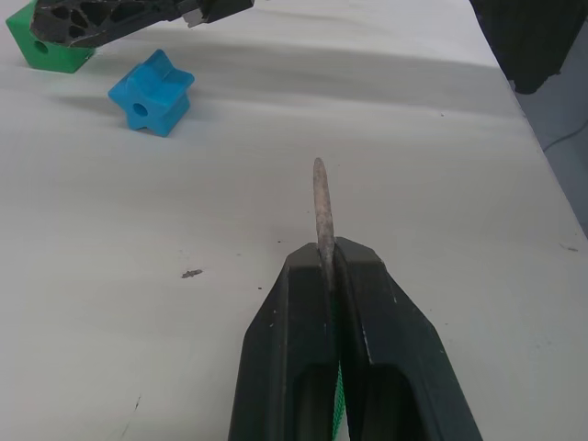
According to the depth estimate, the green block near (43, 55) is 8.3 inches from the camera.
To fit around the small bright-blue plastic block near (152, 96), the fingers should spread 1.3 inches.
